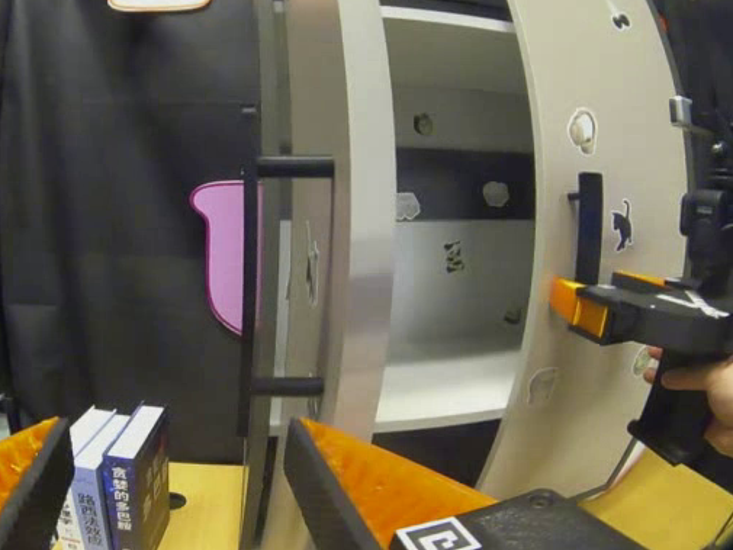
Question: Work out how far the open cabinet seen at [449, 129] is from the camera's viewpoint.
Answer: about 67.7 centimeters

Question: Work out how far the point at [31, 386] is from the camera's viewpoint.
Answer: about 58.8 centimeters

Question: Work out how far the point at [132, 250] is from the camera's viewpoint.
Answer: about 66.2 centimeters

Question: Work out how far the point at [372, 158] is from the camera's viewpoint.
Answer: about 13.8 centimeters

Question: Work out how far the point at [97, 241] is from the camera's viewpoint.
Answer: about 63.8 centimeters

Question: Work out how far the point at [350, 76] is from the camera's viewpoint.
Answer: about 13.2 centimeters

